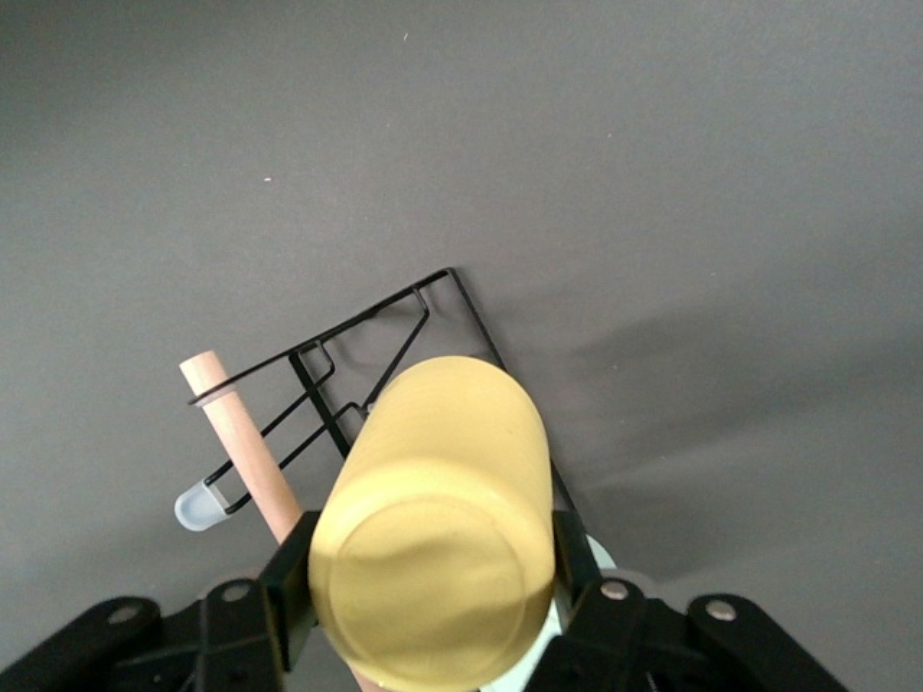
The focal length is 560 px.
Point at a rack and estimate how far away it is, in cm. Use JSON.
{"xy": [362, 339], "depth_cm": 38.3}
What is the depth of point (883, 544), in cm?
35.0
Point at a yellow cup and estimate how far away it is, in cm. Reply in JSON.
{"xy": [440, 477], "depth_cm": 12.3}
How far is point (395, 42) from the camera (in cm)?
33.7
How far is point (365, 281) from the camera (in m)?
0.373
